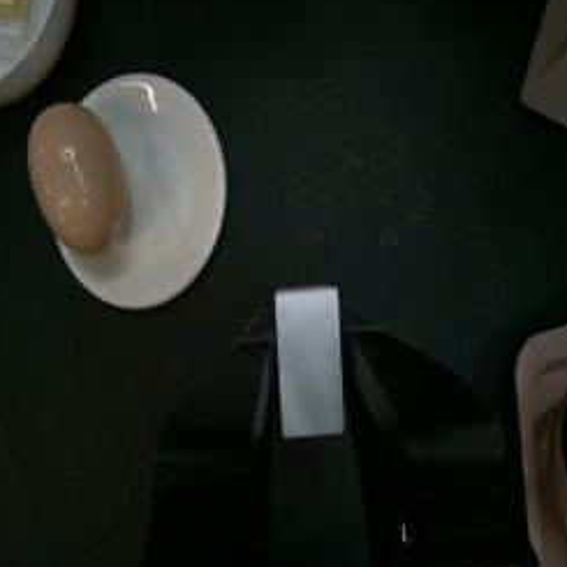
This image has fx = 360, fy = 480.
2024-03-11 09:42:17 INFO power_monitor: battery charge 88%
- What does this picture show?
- It shows a gripper holding a whitish block over a dark surface, near a saucer with a brown egg-shaped object on it.
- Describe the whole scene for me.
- A black gripper holds a pale rectangular block above a dark surface. To the upper left, a brown egg-shaped object rests on the edge of a white saucer, with part of a white bowl in the corner beyond it. Parts of a pale pinkish container and another light-coloured object show at the right edge.
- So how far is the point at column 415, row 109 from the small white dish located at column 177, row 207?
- 165 millimeters
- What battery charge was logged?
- 88%
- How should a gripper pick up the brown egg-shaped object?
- Close on it gently around its middle, since it is smooth and rounded and could slip or break if it is a real egg.
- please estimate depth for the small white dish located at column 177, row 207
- 237 millimeters
